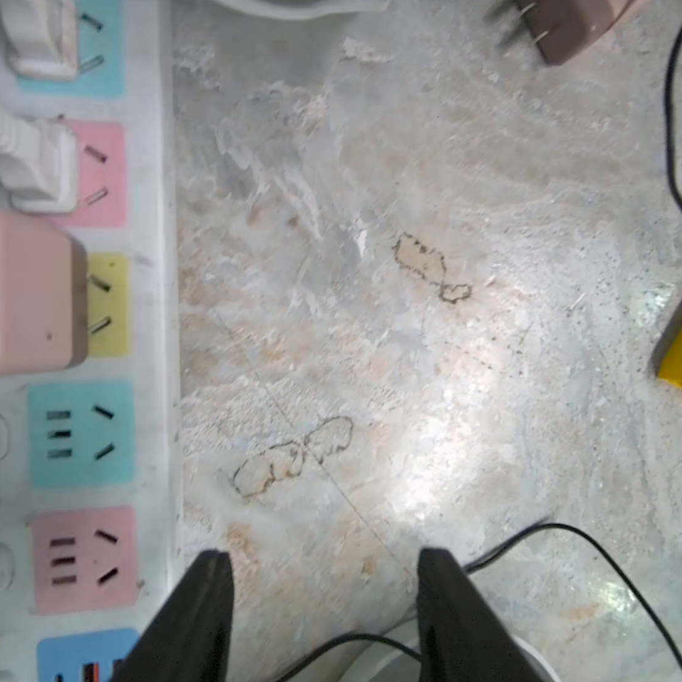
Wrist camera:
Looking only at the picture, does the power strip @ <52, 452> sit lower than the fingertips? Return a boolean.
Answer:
False
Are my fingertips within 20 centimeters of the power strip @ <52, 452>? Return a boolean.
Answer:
True
